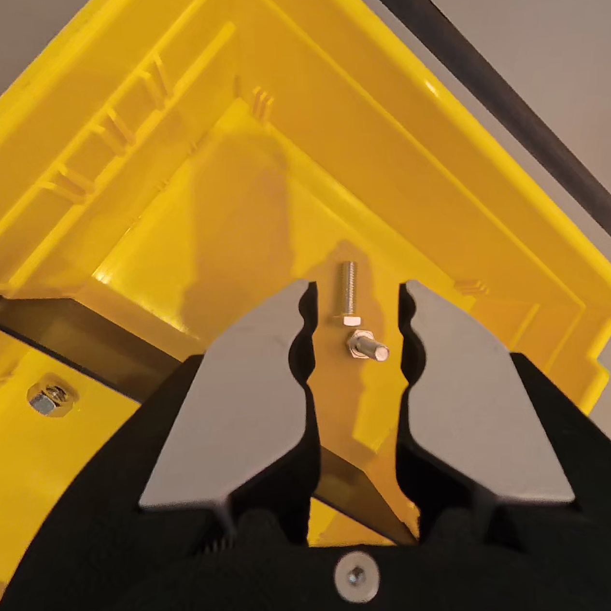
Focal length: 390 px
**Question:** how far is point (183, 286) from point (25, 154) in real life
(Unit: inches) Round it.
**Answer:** approximately 4in

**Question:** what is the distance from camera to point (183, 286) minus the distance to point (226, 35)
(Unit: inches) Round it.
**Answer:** approximately 2in

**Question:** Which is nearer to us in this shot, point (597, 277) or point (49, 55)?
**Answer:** point (49, 55)

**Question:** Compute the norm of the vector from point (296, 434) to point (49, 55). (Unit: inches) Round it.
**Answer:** approximately 4in

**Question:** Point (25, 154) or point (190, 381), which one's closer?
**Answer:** point (190, 381)

